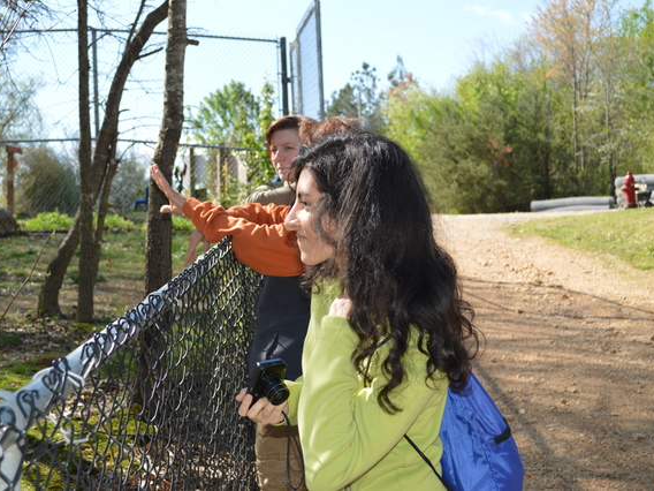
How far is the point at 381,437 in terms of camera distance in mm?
1655

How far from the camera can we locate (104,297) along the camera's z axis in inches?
350

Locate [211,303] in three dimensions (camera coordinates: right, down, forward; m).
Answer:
(-0.45, 0.23, 2.88)

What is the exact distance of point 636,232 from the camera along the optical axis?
13.9 metres

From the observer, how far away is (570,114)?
111ft

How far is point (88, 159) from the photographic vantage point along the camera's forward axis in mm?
6580

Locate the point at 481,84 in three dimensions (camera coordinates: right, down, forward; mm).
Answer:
(7407, -7686, 35339)

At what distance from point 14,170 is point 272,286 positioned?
15.2 metres

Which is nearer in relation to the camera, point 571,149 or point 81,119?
point 81,119

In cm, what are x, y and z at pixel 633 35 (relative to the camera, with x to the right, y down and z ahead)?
(1365, -935, 3297)

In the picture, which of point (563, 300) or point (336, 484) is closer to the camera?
point (336, 484)

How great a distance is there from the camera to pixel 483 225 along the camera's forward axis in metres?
16.7

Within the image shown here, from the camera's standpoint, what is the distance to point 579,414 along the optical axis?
18.4 feet

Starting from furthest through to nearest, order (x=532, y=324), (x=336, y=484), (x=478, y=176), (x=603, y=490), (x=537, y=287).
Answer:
(x=478, y=176), (x=537, y=287), (x=532, y=324), (x=603, y=490), (x=336, y=484)

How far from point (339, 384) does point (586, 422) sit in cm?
435

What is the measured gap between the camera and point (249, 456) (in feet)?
12.2

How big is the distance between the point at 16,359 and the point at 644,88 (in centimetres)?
2736

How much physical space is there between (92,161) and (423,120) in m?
28.7

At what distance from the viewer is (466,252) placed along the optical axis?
42.6ft

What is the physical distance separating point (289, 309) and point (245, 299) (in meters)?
0.77

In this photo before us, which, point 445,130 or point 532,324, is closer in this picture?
point 532,324

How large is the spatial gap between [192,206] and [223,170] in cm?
998

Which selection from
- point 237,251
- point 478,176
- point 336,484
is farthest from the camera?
point 478,176
